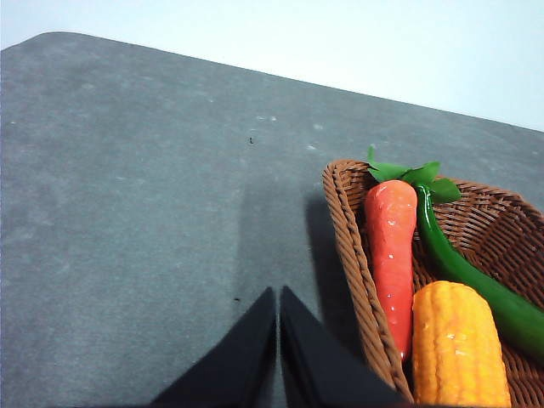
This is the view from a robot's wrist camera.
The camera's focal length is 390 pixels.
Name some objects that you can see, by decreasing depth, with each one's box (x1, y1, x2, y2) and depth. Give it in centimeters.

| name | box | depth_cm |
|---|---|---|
| brown wicker basket | [323, 160, 544, 407] | 35.2 |
| red carrot | [365, 180, 417, 360] | 29.1 |
| yellow corn cob | [412, 280, 511, 407] | 19.9 |

